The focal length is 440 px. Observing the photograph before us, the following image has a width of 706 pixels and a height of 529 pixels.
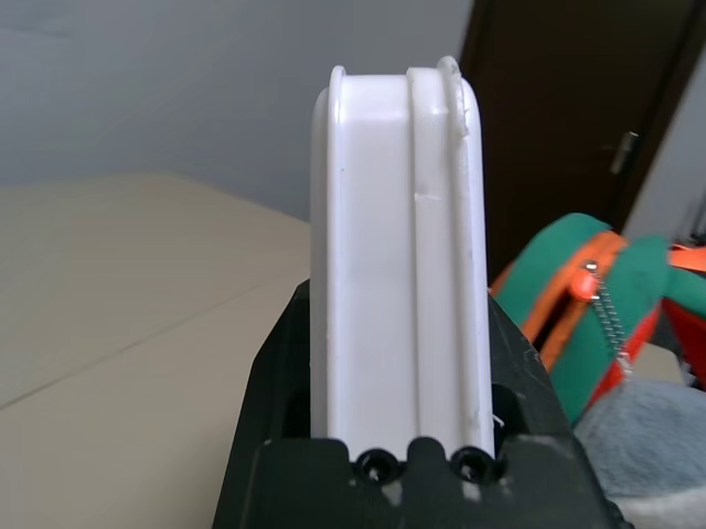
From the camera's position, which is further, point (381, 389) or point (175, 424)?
point (175, 424)

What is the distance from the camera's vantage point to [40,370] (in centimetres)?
37.8

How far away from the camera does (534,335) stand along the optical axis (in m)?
0.285

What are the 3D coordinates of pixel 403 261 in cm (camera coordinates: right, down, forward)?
(0.8, -0.1, 7.5)

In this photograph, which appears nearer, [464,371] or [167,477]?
[464,371]

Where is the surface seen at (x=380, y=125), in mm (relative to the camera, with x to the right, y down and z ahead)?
(4, -26, 79)

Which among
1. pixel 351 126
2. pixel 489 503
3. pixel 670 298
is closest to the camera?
pixel 489 503

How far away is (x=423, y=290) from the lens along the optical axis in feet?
0.241

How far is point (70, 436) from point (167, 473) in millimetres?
81

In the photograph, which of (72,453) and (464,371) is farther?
(72,453)

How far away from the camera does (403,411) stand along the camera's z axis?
0.070m

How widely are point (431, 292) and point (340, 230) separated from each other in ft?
0.062

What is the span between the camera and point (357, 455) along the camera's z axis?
0.067 m

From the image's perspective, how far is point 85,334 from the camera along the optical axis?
437 mm

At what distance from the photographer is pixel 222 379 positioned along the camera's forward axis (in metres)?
0.428

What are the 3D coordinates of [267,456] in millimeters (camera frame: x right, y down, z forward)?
(-13, 28, 64)

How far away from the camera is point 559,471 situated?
0.061 metres

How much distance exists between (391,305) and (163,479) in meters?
0.317

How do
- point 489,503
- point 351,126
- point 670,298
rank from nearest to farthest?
point 489,503 → point 351,126 → point 670,298

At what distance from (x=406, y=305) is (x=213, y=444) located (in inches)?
13.19

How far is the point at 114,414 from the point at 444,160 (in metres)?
0.379

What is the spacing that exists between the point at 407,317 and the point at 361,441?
0.84 inches

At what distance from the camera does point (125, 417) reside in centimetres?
35.5
